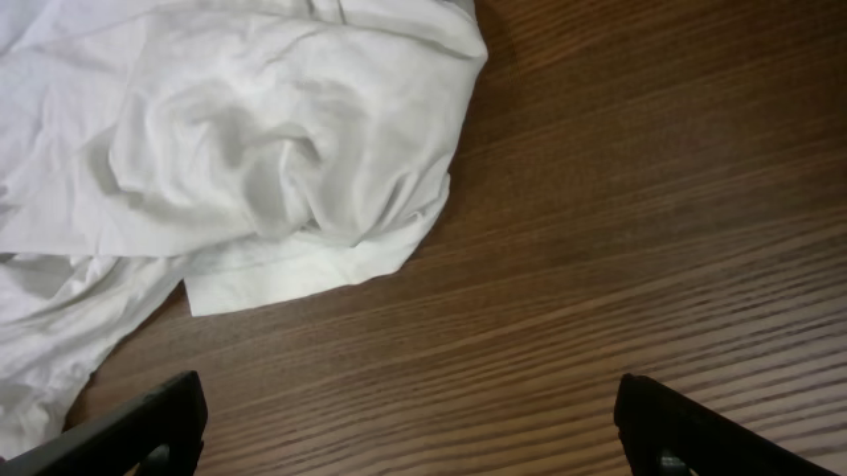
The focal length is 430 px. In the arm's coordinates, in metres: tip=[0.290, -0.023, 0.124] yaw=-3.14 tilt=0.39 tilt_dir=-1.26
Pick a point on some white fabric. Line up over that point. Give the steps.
White fabric: pixel (230, 130)
Spot straight below the gripper: (452, 288)
Gap right in the image ≈ -0.120 m
Gap up in the image ≈ 0.084 m
Image right, in the arm's axes = (cos(yaw), sin(yaw)) = (cos(-3.14), sin(-3.14)) = (-1.000, -0.002)
Image up, in the arm's axes = (-sin(yaw), cos(yaw)) = (0.002, -1.000)
Move = gap right × image right + gap up × image up = -0.120 × (-1.000, -0.002) + 0.084 × (0.002, -1.000) = (0.120, -0.084) m
New position = tip + move = (0.290, -0.023) + (0.120, -0.084) = (0.410, -0.107) m
Length of the move = √(0.120² + (-0.084)²) = 0.146 m
Lined up to begin with (within 0.02 m)? 0.146 ≥ 0.02, so no
